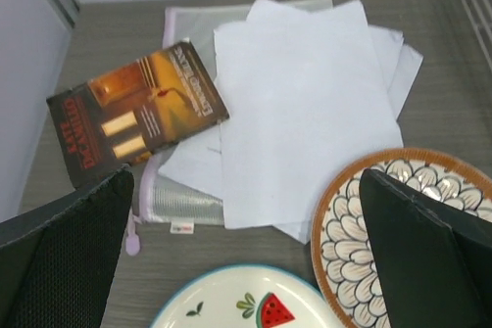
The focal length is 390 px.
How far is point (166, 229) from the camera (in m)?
0.417
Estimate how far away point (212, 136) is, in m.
0.458
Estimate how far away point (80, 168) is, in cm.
43.9
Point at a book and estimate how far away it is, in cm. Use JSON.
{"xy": [141, 108], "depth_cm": 46.7}
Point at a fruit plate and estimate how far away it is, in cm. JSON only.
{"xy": [241, 313], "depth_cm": 36.6}
